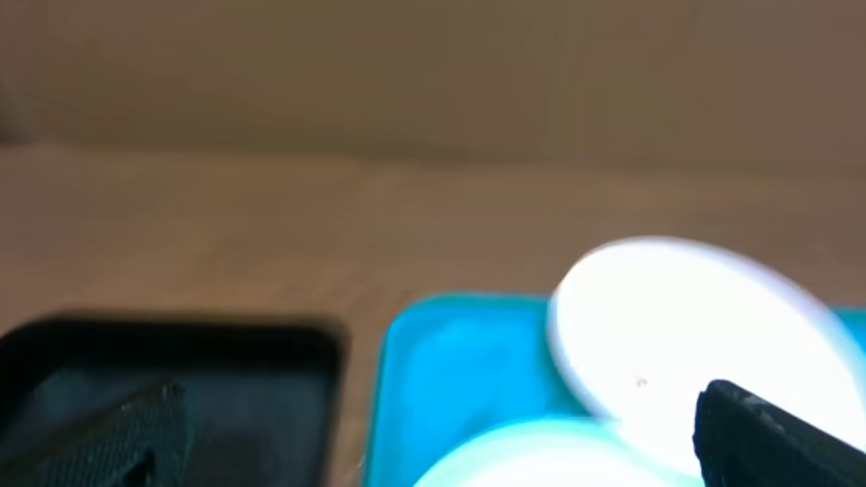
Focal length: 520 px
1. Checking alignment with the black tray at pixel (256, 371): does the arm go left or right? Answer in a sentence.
With the gripper as reference, the black tray at pixel (256, 371) sits to the left.
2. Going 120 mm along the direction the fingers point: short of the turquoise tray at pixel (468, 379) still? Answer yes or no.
Yes.
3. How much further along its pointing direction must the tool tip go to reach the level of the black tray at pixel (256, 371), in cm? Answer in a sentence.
The along-axis distance from the fingertips to the black tray at pixel (256, 371) works out to 17.0 cm.
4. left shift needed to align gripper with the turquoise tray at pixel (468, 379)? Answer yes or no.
No.
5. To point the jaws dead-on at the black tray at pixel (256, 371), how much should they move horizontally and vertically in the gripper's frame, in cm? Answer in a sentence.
To center the black tray at pixel (256, 371) on the tool axis, the gripper moves 11.3 cm to the left and 14.8 cm down.
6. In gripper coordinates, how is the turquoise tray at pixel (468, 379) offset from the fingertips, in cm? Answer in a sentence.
In the end effector's own frame, reaching the turquoise tray at pixel (468, 379) takes a move of 1.6 cm to the right, 15.8 cm down and 17.5 cm forward.
